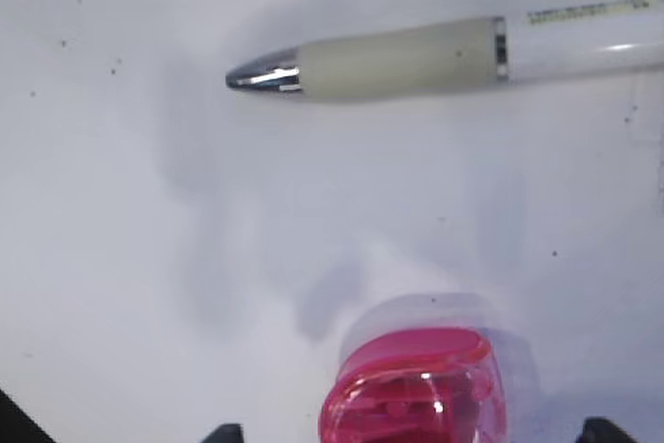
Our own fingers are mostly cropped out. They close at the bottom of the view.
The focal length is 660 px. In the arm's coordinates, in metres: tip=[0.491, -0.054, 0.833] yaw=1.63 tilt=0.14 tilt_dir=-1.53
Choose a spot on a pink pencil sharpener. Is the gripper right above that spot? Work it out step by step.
Pink pencil sharpener: at (418, 413)
Going straight down, the gripper lands at: (418, 380)
Gap right in the picture ≈ 0.001 m
Gap up in the picture ≈ -0.008 m
Picture right, in the arm's axes = (cos(yaw), sin(yaw)) = (cos(1.63), sin(1.63)) = (-0.059, 0.998)
Picture up, in the arm's axes = (-sin(yaw), cos(yaw)) = (-0.998, -0.059)
Move = gap right × picture right + gap up × picture up = 0.001 × (-0.059, 0.998) + (-0.008) × (-0.998, -0.059) = (0.008, 0.001) m
Target = tip + move = (0.491, -0.054) + (0.008, 0.001) = (0.499, -0.053) m
Distance to move = √(0.008² + 0.001²) = 0.008 m
Lined up (within 0.02 m)? 0.008 < 0.02, so yes
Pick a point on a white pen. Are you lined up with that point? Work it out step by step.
White pen: at (452, 55)
Going straight down, the gripper lands at: (418, 380)
Gap right in the picture ≈ 0.005 m
Gap up in the picture ≈ 0.063 m
Picture right, in the arm's axes = (cos(yaw), sin(yaw)) = (cos(1.63), sin(1.63)) = (-0.059, 0.998)
Picture up, in the arm's axes = (-sin(yaw), cos(yaw)) = (-0.998, -0.059)
Move = gap right × picture right + gap up × picture up = 0.005 × (-0.059, 0.998) + 0.063 × (-0.998, -0.059) = (-0.063, 0.001) m
Target = tip + move = (0.491, -0.054) + (-0.063, 0.001) = (0.428, -0.053) m
Distance to move = √((-0.063)² + 0.001²) = 0.063 m
Lined up (within 0.02 m)? 0.063 ≥ 0.02, so no
